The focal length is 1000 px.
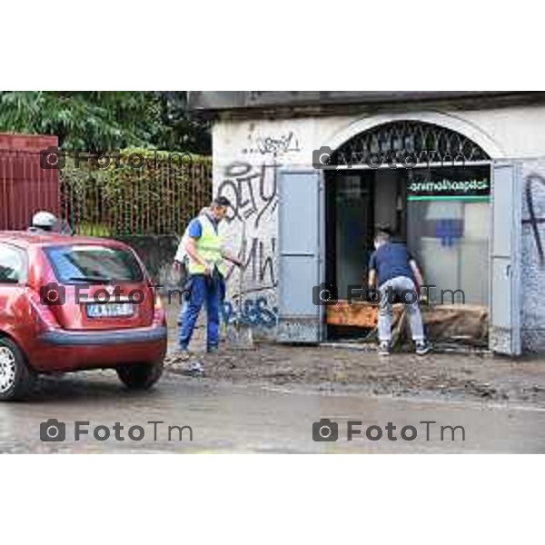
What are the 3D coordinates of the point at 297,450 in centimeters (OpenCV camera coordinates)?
(18, 126, 715)

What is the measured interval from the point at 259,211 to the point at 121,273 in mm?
3674

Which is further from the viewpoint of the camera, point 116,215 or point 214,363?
point 116,215

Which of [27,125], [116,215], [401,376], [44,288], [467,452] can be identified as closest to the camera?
[467,452]

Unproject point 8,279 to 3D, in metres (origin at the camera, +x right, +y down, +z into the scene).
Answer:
(-2.32, 0.06, 8.84)

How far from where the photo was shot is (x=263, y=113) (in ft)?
40.6

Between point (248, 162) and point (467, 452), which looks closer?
point (467, 452)

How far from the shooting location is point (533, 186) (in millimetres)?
11039

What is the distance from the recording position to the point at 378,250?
11.5 metres

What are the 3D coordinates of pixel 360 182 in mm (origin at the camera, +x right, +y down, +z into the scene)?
(1112, -1147, 12750)

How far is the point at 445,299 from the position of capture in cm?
1203

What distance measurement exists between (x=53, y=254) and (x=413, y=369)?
160 inches

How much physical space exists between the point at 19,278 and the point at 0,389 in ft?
3.21

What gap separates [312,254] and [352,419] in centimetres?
392

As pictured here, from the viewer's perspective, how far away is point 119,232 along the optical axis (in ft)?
56.0

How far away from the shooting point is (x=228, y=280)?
507 inches

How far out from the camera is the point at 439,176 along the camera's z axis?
38.7 ft

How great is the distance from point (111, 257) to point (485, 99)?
4551 millimetres

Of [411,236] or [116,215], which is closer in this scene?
[411,236]

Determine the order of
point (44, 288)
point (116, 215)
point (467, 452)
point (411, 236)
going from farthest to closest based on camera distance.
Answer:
point (116, 215), point (411, 236), point (44, 288), point (467, 452)

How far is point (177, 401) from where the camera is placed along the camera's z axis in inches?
359

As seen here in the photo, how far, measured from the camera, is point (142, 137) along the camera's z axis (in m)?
23.0

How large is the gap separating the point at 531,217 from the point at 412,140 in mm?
1700
